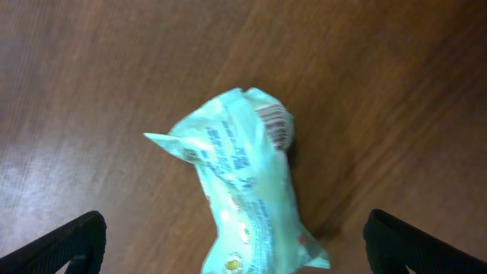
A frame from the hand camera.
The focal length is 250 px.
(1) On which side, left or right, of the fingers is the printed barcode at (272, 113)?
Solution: right
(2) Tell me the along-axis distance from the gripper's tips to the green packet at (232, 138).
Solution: 3.2 centimeters
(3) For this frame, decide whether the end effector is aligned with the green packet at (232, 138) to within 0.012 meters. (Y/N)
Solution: N
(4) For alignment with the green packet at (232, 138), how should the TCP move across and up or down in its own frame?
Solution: left: 0.4 centimeters, up: 2.2 centimeters
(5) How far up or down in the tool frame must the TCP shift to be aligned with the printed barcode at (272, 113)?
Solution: up: 2.8 centimeters
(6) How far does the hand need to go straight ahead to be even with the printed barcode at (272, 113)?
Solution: 4.7 centimeters
